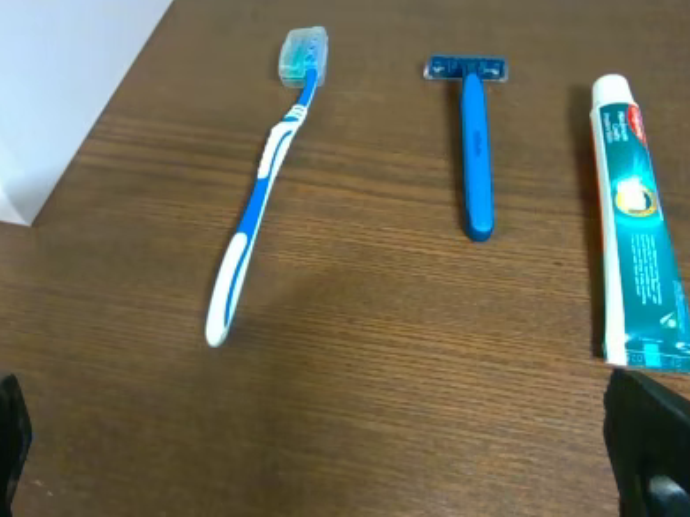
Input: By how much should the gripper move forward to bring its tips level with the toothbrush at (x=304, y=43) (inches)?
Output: 10.2 in.
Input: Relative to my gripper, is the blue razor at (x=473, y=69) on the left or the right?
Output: Right.
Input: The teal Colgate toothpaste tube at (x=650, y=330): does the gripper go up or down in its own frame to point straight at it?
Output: Down.
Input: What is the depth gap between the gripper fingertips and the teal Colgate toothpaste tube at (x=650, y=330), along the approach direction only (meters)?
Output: 0.098 m.
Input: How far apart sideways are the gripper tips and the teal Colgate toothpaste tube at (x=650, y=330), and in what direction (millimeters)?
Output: Right by 127 mm.
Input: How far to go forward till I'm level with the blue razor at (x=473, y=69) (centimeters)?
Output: 23.6 cm.
